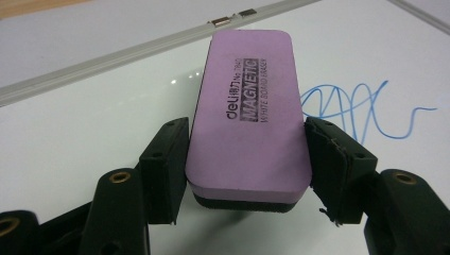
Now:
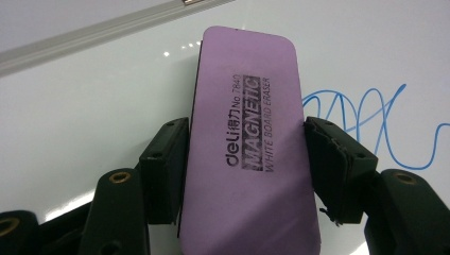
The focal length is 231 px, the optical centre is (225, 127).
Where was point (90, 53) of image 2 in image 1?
[148, 60]
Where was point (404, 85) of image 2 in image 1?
[387, 81]
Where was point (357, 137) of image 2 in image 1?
[351, 116]
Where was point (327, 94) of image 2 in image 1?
[326, 87]
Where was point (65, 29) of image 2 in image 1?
[126, 45]
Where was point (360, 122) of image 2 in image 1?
[353, 106]
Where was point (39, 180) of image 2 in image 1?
[122, 143]
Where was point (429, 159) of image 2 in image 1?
[407, 131]
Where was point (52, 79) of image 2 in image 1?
[123, 78]
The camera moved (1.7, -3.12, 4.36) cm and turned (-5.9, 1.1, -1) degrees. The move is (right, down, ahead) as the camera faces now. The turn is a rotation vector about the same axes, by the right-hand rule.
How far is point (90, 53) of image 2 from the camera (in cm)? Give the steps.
In image 1: (148, 60)
Lens distortion: small
Without the rotation = (148, 60) rotated by (5.9, -1.1, 1) degrees = (142, 31)
Shift in x = 142 − 90 = 52 px
Pixels from centre = 142 − 225 = -83 px
Depth = (focal length × move right − pixels from centre × move ahead) / shift = (231 × 1.7 − (-83) × 4.36) / 52 = (392.7 − (-361.88)) / 52 = 754.58 / 52 = 14.5 cm
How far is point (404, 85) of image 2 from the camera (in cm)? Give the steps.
In image 1: (387, 81)
Lens distortion: small
Without the rotation = (387, 81) rotated by (5.9, -1.1, 1) degrees = (385, 59)
Shift in y = 59 − 85 = -26 px
Pixels from centre = 59 − 127 = -68 px
Depth = (focal length × move down − pixels from centre × move ahead) / shift = (231 × (-3.12) − (-68) × 4.36) / (-26) = (-720.72 − (-296.48)) / (-26) = -424.24 / (-26) = 16.3 cm
